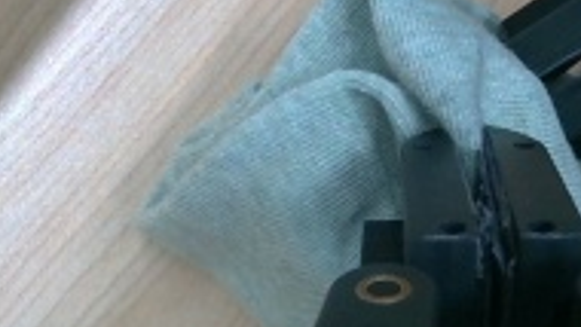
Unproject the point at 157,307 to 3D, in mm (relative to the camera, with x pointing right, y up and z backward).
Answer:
(-25, -28, -136)

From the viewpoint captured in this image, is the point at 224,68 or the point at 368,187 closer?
the point at 368,187

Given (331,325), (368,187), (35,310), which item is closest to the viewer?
(331,325)

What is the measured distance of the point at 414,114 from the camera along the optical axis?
0.100m

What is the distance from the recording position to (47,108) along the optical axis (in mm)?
138

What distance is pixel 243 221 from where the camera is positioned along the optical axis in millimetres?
108

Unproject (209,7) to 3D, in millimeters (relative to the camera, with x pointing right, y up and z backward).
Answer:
(-16, 32, -145)

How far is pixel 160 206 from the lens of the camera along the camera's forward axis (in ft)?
0.431

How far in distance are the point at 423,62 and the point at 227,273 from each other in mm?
58

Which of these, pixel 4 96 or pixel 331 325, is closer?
pixel 331 325

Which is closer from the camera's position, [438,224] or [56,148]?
[438,224]

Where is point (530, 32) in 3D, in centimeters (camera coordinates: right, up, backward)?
(4.4, 2.4, -11.8)

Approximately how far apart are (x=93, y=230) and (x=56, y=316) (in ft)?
0.056

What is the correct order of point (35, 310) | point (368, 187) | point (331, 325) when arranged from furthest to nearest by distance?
point (35, 310) > point (368, 187) > point (331, 325)

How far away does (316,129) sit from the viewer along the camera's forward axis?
101mm

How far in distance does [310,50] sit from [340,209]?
1.11 inches

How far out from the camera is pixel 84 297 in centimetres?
13.4

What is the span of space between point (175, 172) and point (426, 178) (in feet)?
0.209

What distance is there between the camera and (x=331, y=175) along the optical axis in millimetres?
102

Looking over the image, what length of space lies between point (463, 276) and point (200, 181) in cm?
4.9

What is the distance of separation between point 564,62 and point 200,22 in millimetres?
74

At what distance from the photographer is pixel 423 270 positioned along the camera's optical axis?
0.075 metres

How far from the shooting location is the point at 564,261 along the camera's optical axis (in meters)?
0.071
